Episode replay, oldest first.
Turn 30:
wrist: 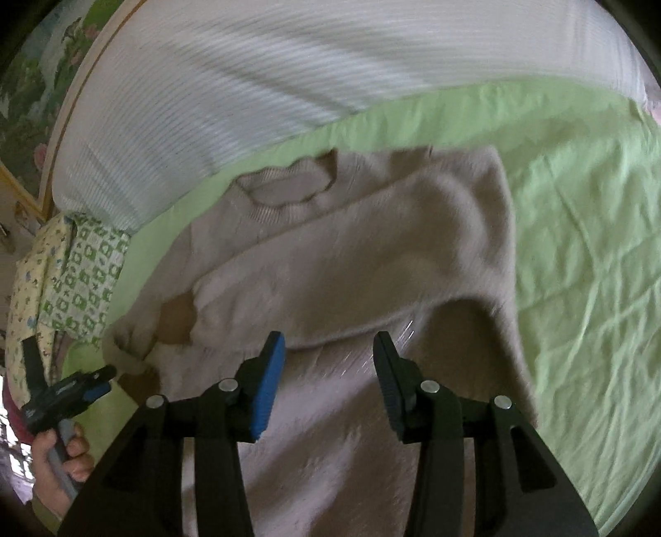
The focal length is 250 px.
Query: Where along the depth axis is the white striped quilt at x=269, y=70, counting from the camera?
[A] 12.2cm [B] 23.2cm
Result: [B] 23.2cm
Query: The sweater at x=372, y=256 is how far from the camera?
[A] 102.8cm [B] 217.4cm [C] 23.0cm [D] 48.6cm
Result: [C] 23.0cm
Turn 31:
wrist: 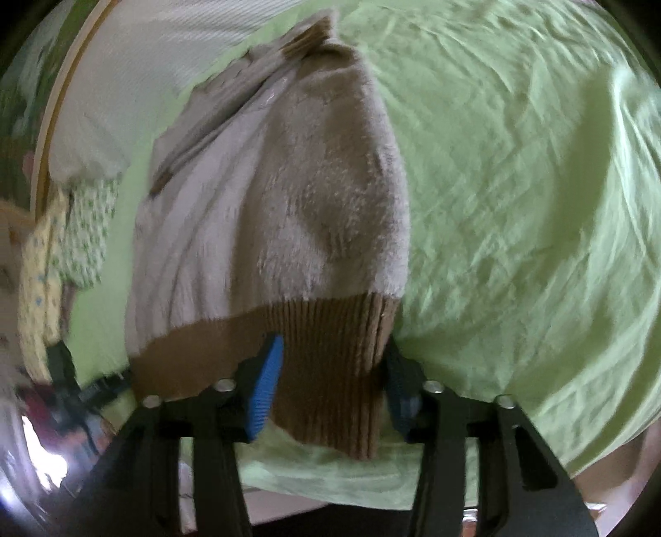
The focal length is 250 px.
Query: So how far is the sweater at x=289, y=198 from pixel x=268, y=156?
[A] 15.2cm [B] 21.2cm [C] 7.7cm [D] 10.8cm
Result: [C] 7.7cm
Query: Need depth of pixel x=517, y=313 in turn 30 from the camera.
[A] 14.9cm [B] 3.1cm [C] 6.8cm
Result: [A] 14.9cm
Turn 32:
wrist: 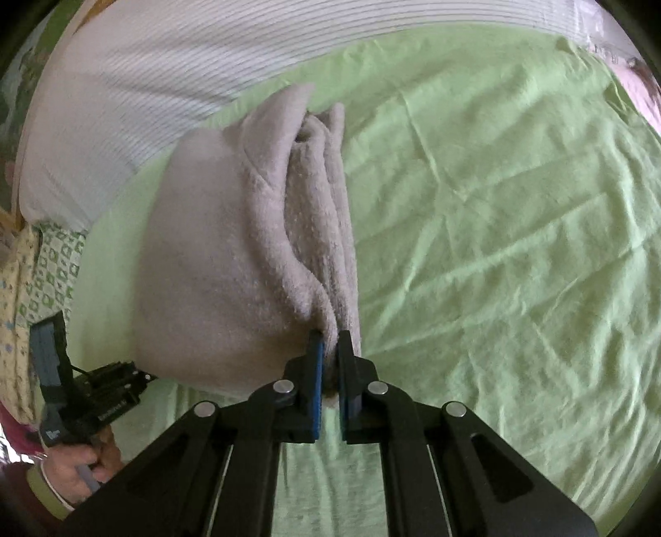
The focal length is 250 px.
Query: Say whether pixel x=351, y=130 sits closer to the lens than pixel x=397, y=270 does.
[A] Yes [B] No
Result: [B] No
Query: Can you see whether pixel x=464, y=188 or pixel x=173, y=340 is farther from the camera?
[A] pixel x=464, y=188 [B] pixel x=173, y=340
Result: [B] pixel x=173, y=340
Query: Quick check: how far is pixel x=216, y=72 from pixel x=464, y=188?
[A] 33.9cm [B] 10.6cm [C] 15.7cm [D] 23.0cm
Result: [A] 33.9cm
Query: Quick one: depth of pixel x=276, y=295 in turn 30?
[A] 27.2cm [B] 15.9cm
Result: [A] 27.2cm
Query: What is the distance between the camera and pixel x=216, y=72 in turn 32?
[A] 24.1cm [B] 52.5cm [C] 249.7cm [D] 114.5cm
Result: [A] 24.1cm
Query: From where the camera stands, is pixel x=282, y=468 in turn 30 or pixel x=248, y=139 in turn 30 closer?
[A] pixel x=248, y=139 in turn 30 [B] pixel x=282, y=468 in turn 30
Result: [B] pixel x=282, y=468 in turn 30
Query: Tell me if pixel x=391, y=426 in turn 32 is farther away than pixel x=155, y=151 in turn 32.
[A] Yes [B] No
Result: [B] No
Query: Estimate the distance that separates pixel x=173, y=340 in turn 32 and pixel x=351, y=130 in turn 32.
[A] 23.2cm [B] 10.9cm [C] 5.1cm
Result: [A] 23.2cm
